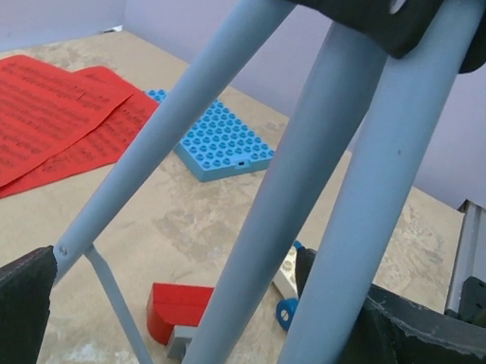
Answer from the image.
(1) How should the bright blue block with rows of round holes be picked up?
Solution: Grip it by its sides
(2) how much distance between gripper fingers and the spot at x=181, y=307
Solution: Estimated at 188 mm.
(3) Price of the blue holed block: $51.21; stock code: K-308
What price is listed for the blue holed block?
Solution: $51.21
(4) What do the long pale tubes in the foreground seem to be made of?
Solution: Painted metal
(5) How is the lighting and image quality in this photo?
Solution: The light is soft and even, but the picture looks a little soft and grainy.
